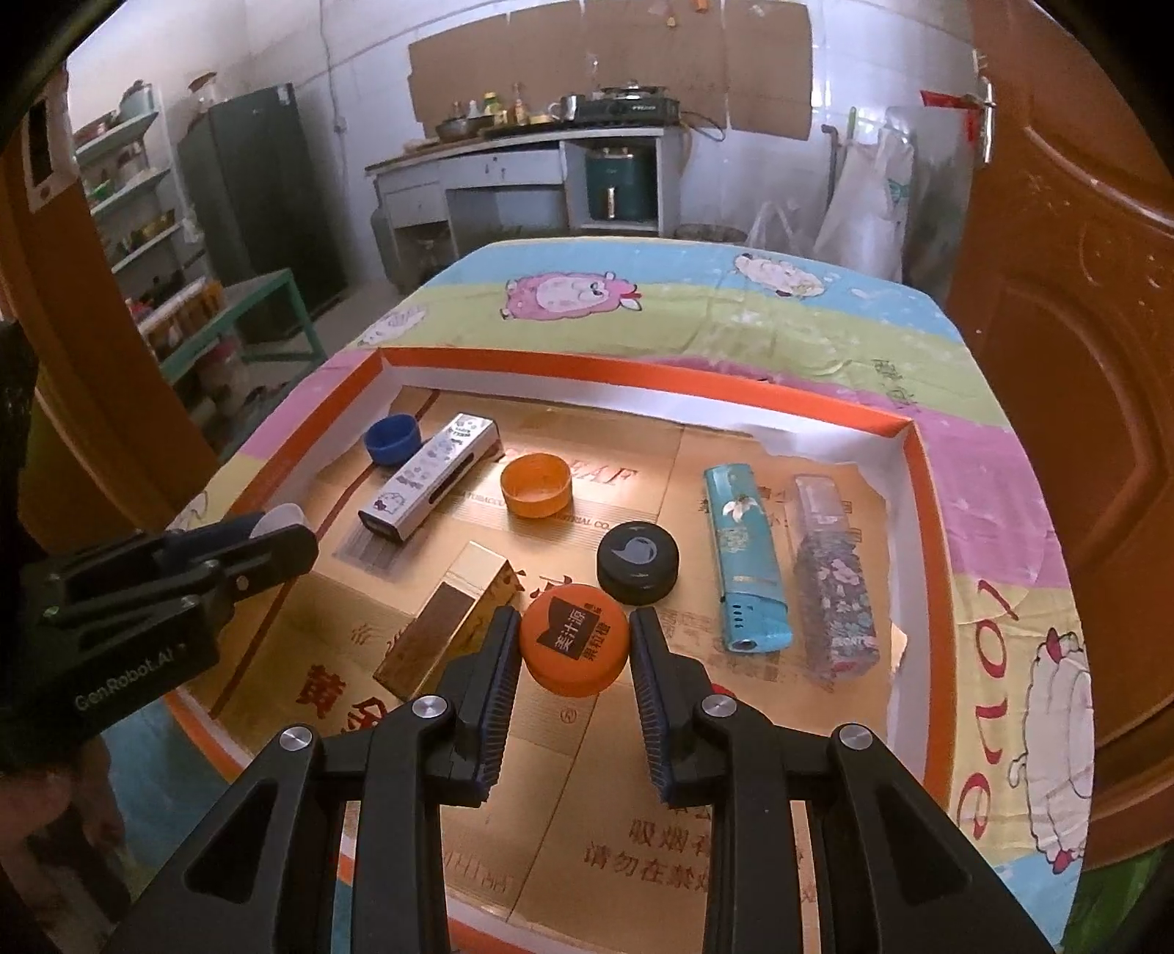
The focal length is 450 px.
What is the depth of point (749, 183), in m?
1.372
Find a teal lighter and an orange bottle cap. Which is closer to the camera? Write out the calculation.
Teal lighter: pixel (745, 557), depth ≈ 15.2 cm
Orange bottle cap: pixel (574, 638), depth ≈ 11.3 cm
Depths: 11.3 < 15.2
Closer: orange bottle cap
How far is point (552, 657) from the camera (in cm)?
11.1
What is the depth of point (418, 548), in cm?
18.4
